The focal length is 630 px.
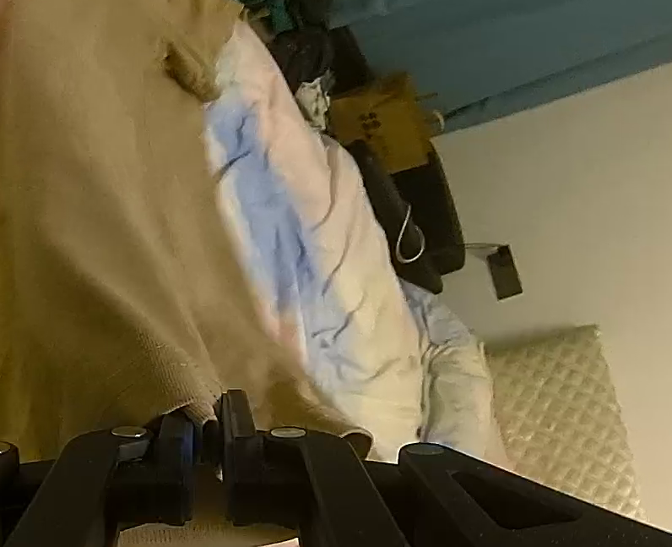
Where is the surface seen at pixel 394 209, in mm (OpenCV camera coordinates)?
(153, -163, 1611)

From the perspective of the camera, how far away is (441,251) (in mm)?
2003

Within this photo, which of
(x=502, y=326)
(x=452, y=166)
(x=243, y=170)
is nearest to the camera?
(x=243, y=170)

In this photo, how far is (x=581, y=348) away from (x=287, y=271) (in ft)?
4.205

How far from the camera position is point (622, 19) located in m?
1.986

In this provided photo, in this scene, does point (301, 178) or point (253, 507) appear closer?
point (253, 507)

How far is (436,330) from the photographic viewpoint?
4.775 ft

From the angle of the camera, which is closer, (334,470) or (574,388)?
(334,470)

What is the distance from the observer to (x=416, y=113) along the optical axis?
6.427 feet

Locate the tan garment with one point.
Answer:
(68,172)

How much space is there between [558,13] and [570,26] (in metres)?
0.078

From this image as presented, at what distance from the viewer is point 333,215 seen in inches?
35.46

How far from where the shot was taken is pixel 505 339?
190.6cm

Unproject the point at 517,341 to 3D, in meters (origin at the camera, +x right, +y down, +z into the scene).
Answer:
(0.567, 0.207, 1.886)

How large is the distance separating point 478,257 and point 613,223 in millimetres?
480

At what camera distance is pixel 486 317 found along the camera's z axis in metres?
1.962

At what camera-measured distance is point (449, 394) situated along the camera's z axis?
49.95 inches

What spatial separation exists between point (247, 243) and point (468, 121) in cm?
189.3
